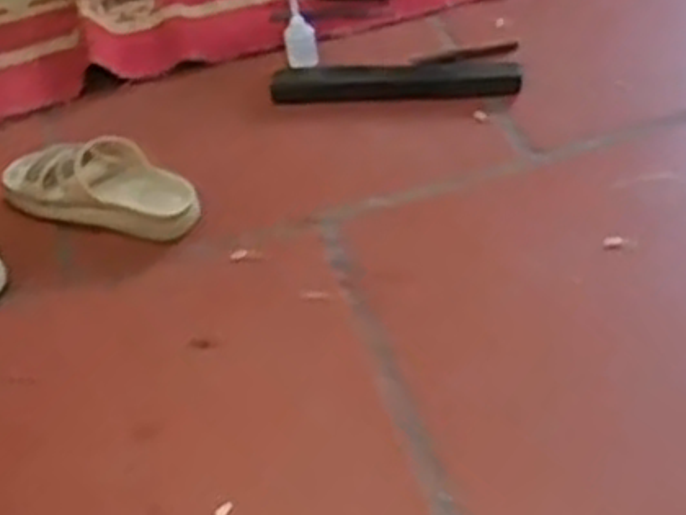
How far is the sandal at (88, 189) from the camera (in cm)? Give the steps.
Edges: (2, 171), (201, 210)
True size ≈ 21.8 cm
Size in the image = √((201 − 2)² + (210 − 171)²) = 203 px
Focal length ≈ 1110 px
Distance = focal length × true size ÷ size in the image = 1110 × 21.8 ÷ 203 = 119.2 cm
